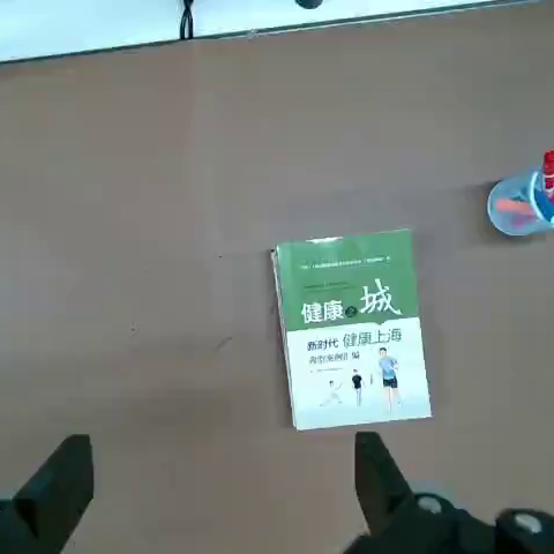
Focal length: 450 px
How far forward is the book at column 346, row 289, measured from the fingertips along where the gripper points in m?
0.42 metres.
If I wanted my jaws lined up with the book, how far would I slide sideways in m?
Right by 0.13 metres.
